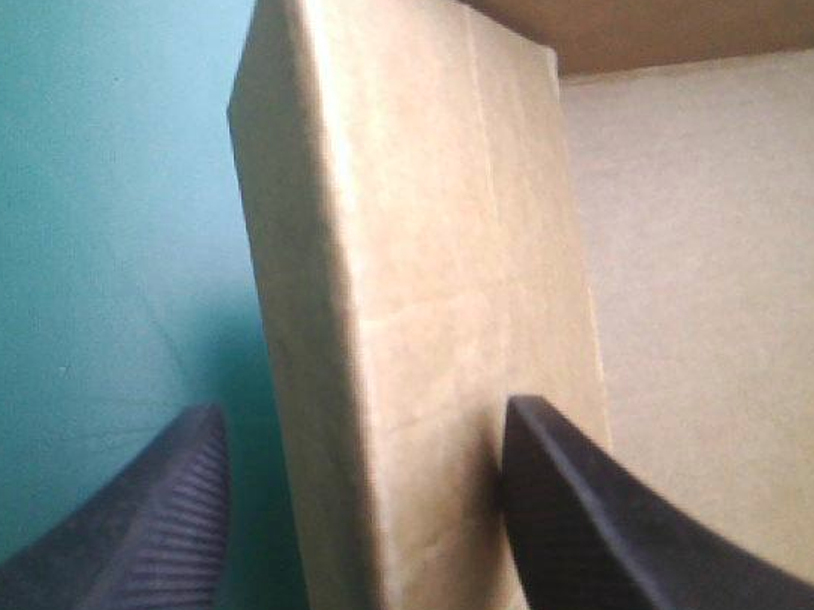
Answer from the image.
<question>My camera shows the box seen at (372, 122); should I move up or down in this frame to point straight at it? Format: JSON</question>
<answer>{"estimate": "up"}</answer>
<question>How far into the scene is the box seen at (372, 122), counting from the camera? (Unit: inches) Round it. Format: JSON</question>
<answer>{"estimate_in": 4}</answer>
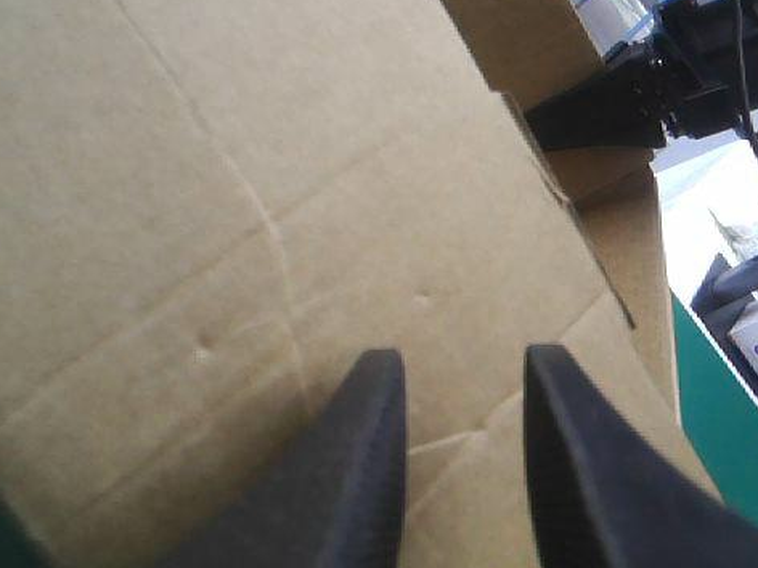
<question>My camera shows the box seen at (243, 169); should I move up or down in this frame to point straight at it? Format: JSON</question>
<answer>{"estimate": "up"}</answer>
<question>How far into the scene is the box seen at (243, 169), counting from the camera? (Unit: inches) Round it. Format: JSON</question>
<answer>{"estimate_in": 5}</answer>
